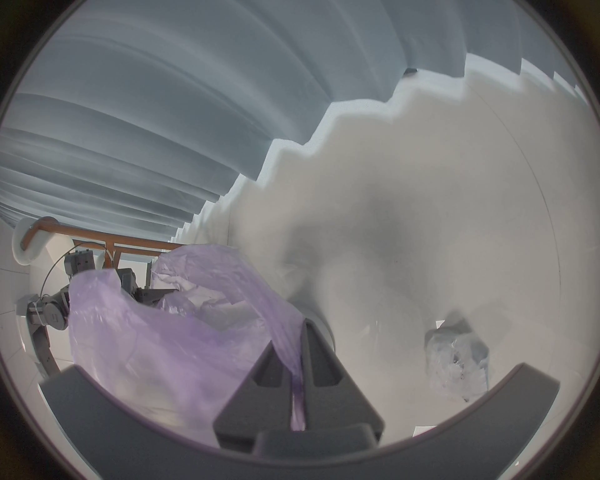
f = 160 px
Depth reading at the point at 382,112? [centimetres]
25.5
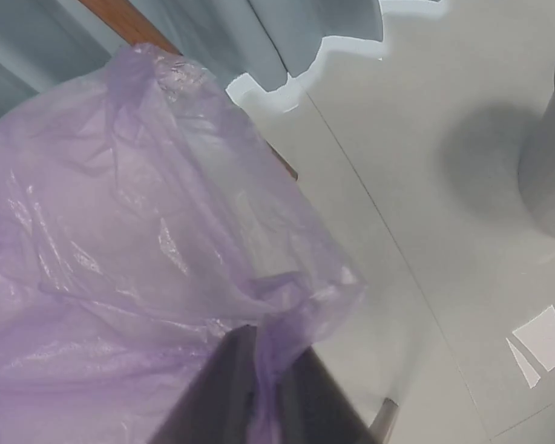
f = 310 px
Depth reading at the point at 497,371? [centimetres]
39.6
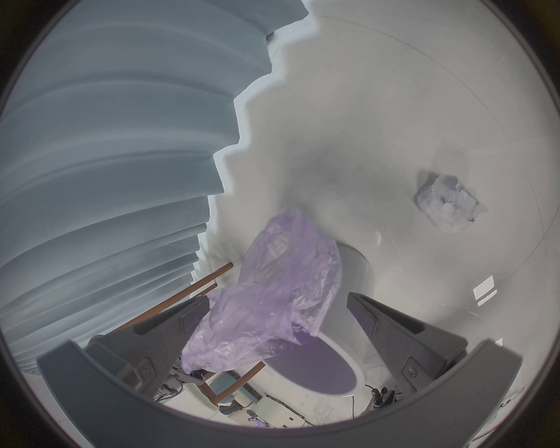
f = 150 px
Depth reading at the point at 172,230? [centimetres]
50.9
